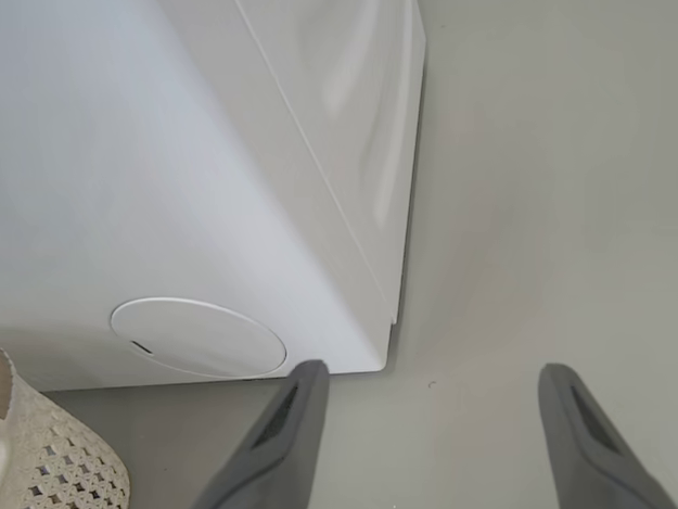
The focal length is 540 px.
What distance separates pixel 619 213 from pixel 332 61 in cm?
24.5

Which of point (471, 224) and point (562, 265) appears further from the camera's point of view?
point (471, 224)

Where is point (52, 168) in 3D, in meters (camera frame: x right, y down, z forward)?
(-0.118, -0.035, 0.244)

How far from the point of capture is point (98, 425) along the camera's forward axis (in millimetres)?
447

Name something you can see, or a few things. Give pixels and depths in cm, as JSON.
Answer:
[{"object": "round filter cap", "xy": [200, 338], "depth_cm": 35.1}, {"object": "white washing machine", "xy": [48, 172], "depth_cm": 24.5}]

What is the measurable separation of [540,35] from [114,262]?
49.8cm

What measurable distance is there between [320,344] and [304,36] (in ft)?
0.570

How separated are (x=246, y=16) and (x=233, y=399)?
28.4 centimetres

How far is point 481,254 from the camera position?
0.417m

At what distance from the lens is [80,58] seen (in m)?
0.196

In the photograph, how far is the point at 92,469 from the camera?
36.3 cm

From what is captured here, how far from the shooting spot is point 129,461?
1.368 feet

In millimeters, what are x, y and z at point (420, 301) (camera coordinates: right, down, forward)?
(63, 36, 410)

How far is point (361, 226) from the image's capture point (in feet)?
1.106

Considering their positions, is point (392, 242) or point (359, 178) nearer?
point (359, 178)

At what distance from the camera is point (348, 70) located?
0.341 m

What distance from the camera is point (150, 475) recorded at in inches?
15.89

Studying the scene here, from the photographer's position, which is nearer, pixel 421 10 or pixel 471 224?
pixel 471 224
